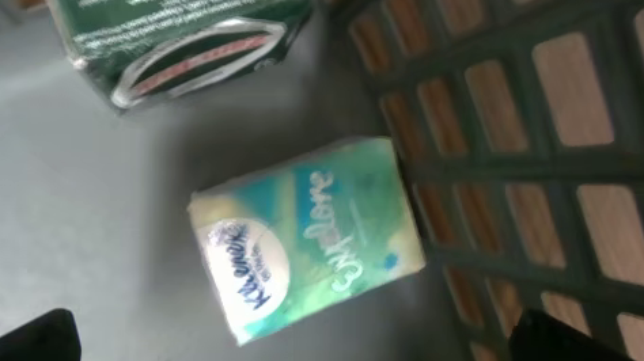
(1) After rotating this photo by 180 degrees, is the Kleenex tissue pack to the right or left of the dark green packet at x=181, y=11?
Solution: left
(2) Rotate the picture so its right edge becomes the top. Is the dark green packet at x=181, y=11 now above or below the Kleenex tissue pack?
Solution: below
(3) Cutting away the image from the top down, is the dark green packet at x=181, y=11 gone before the Kleenex tissue pack?
Solution: yes
